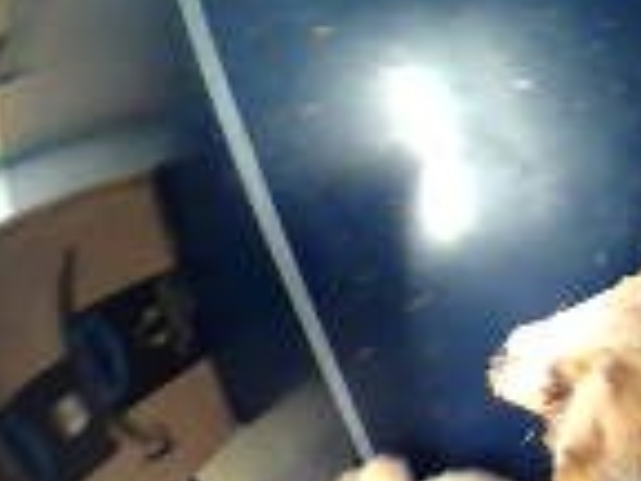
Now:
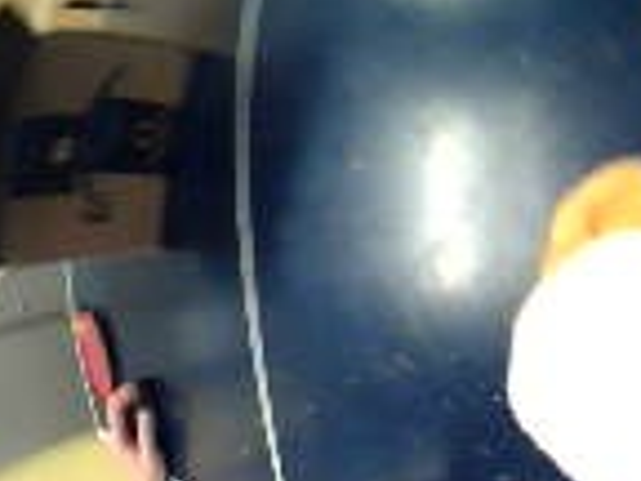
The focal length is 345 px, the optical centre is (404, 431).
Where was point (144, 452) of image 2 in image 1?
out of view
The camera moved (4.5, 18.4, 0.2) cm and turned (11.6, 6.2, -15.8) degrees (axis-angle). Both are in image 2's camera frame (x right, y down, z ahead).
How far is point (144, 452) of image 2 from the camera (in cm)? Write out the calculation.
Match in image 1: out of view, so can't triangulate
Depth ≈ 38.9 cm
